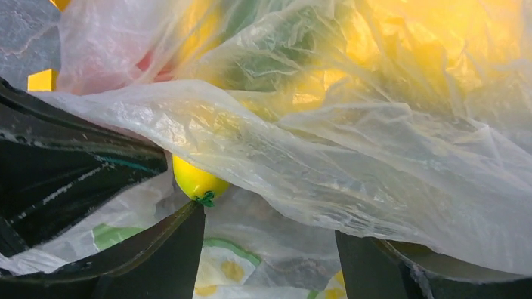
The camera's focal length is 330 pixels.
If the plastic bag seen at <394, 112> gets towed away from the middle of the image, which side goes last, right or left? left
Which edge of the photo, right or left, is the plastic bag seen at <394, 112> farther from? left
